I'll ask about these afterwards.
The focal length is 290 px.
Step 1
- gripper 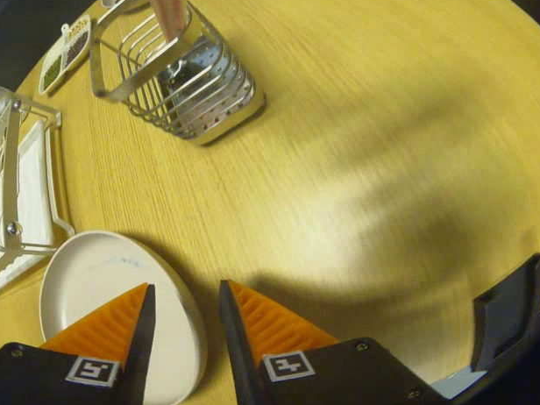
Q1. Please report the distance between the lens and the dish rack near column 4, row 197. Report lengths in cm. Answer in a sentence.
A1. The estimated depth of the dish rack near column 4, row 197 from the camera is 18.8 centimetres.

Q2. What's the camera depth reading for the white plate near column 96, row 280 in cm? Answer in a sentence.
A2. In camera coordinates, the white plate near column 96, row 280 has a depth of 22.7 centimetres.

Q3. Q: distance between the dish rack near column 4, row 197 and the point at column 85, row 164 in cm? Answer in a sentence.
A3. From the dish rack near column 4, row 197 to the point at column 85, row 164 it is 10.9 centimetres.

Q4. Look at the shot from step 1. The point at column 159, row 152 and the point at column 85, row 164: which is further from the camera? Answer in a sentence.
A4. Comparing the point at column 159, row 152 with the point at column 85, row 164, the object at greater depth is the point at column 85, row 164.

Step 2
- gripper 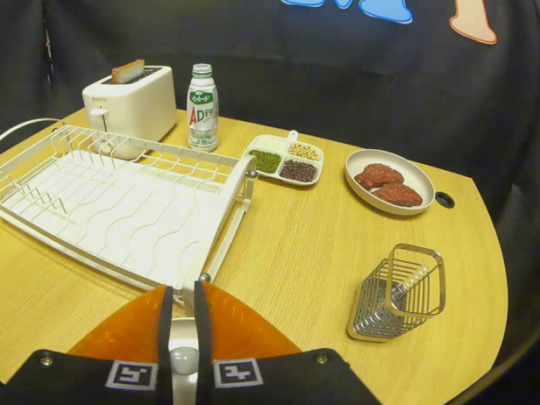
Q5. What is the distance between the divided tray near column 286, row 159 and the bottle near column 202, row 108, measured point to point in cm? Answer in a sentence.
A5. The straight-line distance between the divided tray near column 286, row 159 and the bottle near column 202, row 108 is 20.4 centimetres.

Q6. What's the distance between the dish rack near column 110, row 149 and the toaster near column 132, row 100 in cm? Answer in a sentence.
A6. Going straight from the dish rack near column 110, row 149 to the toaster near column 132, row 100 covers 11.6 centimetres.

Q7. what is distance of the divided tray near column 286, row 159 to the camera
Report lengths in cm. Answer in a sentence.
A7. Measured from the camera, the divided tray near column 286, row 159 is 57.8 centimetres away.

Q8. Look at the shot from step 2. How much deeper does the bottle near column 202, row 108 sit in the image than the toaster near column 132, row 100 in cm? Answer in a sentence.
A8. Relative to the toaster near column 132, row 100, the bottle near column 202, row 108 is further back by 7.2 centimetres.

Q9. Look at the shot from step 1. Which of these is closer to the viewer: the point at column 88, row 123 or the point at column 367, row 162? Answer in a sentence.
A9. Checking the point at column 88, row 123 against the point at column 367, row 162, the one with less depth is the point at column 367, row 162.

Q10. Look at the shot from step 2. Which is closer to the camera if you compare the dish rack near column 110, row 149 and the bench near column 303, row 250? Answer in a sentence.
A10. Of the dish rack near column 110, row 149 and the bench near column 303, row 250, the shallower in depth is the bench.

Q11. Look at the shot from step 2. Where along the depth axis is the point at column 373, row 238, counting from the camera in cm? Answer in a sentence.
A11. The point at column 373, row 238 lies at roughly 44.4 centimetres from the camera.

